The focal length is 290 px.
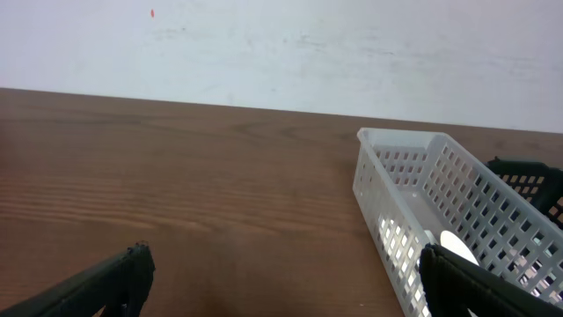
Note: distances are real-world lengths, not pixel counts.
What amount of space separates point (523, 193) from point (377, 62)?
1.071 feet

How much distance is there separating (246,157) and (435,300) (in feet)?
1.24

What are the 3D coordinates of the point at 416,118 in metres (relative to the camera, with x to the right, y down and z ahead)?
(0.297, -0.090, 0.635)

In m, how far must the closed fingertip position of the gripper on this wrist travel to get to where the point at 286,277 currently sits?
0.20

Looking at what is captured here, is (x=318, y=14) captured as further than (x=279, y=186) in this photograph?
Yes

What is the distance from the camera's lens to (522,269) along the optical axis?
25.3 cm

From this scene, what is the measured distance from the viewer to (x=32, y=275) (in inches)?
9.80

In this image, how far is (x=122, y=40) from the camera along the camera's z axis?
52.0 cm

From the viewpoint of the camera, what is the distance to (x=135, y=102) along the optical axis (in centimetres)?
57.3

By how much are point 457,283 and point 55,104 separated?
674mm

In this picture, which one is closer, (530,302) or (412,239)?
(530,302)

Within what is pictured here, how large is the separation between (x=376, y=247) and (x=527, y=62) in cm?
55.6

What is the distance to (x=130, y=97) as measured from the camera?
1.919ft

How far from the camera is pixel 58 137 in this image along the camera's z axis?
1.432 feet

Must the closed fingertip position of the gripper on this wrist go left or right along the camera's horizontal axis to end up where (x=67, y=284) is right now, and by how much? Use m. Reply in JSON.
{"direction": "left", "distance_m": 0.050}

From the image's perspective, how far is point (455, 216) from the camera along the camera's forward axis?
34.1cm

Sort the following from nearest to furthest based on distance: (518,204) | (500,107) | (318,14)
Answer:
(518,204) < (318,14) < (500,107)

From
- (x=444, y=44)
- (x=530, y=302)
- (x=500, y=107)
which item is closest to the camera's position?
(x=530, y=302)

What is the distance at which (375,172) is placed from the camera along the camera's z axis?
12.14 inches

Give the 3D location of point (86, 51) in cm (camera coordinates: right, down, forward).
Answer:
(-36.9, -20.1, 53.0)

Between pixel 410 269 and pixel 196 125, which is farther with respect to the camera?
pixel 196 125

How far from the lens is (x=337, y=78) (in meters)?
0.57

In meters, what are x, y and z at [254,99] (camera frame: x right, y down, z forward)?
(-0.060, -0.122, 0.593)

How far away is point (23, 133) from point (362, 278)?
53.1cm

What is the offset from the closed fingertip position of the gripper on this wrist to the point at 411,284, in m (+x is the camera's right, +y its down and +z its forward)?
(0.108, 0.072, 0.142)

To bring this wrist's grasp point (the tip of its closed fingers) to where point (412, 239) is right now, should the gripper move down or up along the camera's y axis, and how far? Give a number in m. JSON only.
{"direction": "down", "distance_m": 0.031}

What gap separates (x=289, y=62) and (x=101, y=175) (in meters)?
0.37
